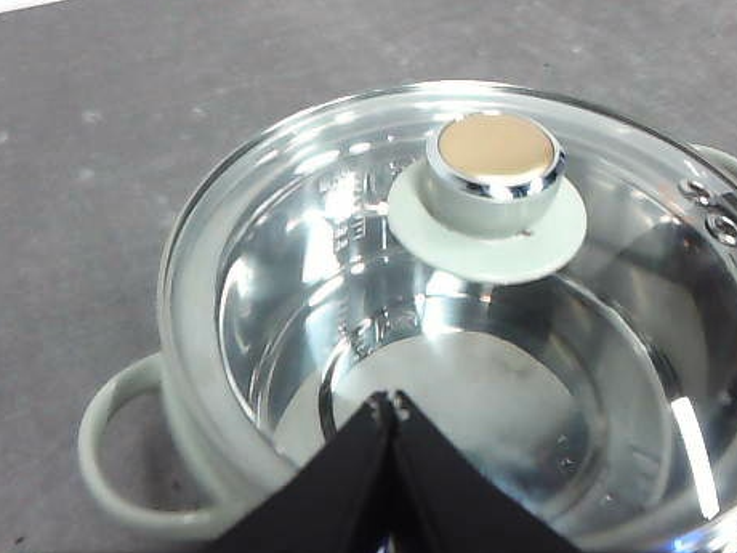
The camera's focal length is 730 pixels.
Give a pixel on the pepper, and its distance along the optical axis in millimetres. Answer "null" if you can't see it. null
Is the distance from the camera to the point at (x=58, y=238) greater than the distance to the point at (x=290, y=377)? Yep
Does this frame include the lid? Yep
